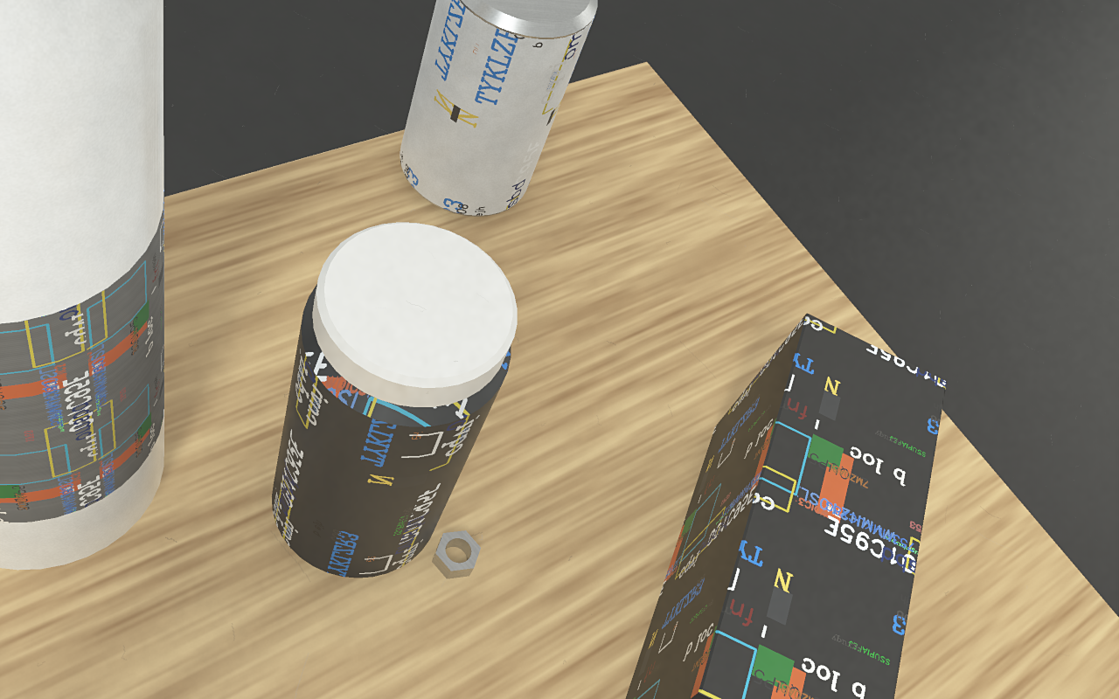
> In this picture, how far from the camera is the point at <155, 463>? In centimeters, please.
40.1
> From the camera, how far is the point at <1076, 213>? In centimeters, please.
223.4
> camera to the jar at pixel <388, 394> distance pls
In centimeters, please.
31.7
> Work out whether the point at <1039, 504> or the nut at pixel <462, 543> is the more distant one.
point at <1039, 504>
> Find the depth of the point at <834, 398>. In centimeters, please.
41.8
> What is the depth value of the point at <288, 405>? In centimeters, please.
37.0
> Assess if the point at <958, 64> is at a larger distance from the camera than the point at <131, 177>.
Yes.
